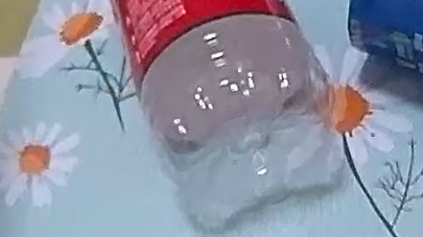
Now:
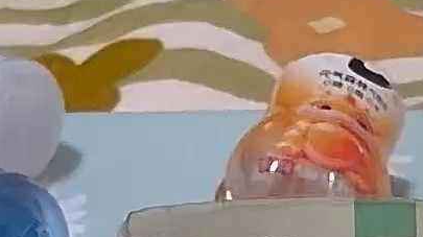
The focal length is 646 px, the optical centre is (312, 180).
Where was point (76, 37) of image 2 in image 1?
out of view
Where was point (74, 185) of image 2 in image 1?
out of view
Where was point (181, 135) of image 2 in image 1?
out of view
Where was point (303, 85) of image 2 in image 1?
out of view
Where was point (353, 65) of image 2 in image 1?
out of view
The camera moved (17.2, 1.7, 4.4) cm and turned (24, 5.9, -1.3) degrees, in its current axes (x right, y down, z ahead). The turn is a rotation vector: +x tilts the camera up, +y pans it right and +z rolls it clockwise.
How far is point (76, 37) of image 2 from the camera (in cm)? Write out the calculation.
Match in image 1: out of view, so can't triangulate
Depth by eye ≈ 81.8 cm
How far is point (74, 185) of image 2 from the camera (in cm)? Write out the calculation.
Match in image 1: out of view, so can't triangulate
Depth by eye ≈ 27.8 cm
